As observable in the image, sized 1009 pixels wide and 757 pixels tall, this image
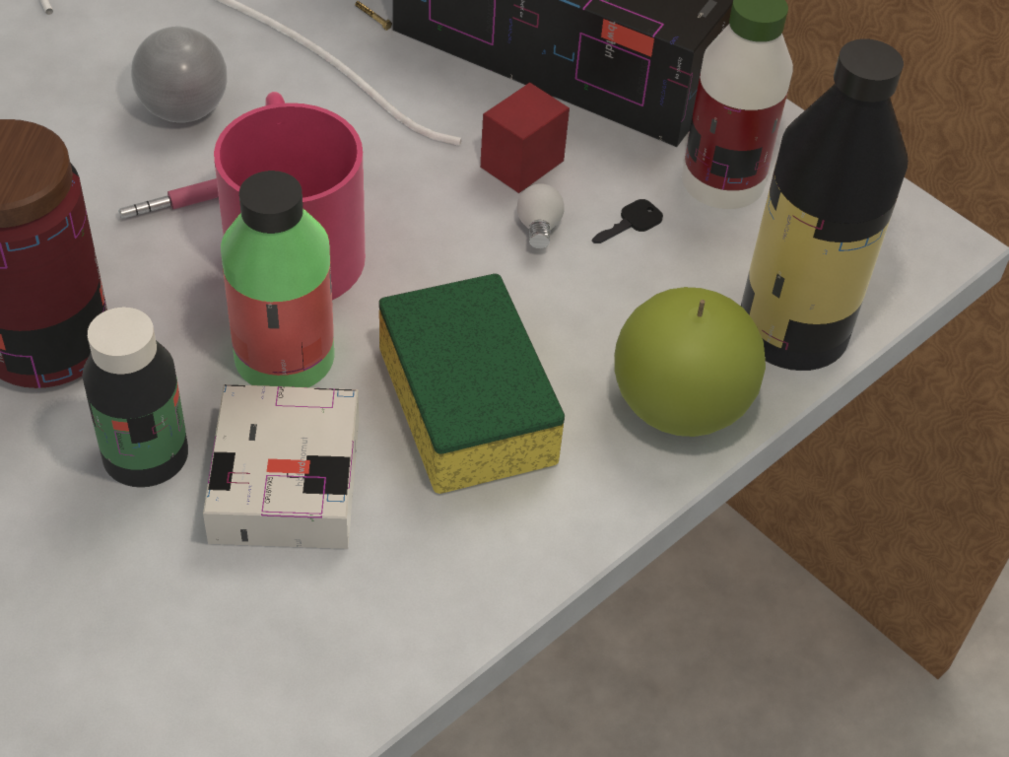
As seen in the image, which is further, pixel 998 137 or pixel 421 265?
pixel 998 137

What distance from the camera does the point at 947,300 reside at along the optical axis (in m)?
0.903

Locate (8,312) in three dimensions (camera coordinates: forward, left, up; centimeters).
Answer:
(77.5, 24.3, 3.2)

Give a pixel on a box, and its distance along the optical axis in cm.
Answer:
(283, 467), 76.9 cm

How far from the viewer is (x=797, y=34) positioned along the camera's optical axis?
1366 millimetres

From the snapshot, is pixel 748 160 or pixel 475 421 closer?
pixel 475 421

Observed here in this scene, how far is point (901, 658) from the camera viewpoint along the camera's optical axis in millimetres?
1716

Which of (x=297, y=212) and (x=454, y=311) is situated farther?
(x=454, y=311)

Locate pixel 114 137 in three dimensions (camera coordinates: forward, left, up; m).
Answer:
(0.952, 0.235, 0.145)

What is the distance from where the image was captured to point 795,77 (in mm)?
1395

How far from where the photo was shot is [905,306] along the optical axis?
2.943 ft

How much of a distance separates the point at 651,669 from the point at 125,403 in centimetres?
105.2

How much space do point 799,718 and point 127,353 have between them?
3.673ft

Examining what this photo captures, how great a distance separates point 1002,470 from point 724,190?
2.135 feet

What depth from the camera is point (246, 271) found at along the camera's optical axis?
2.523ft

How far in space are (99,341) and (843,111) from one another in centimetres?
36.4

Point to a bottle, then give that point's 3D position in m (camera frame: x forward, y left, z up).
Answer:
(134, 399), at (0.740, 0.173, -0.010)

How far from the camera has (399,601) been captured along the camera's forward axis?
2.481 feet

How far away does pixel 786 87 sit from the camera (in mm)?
883
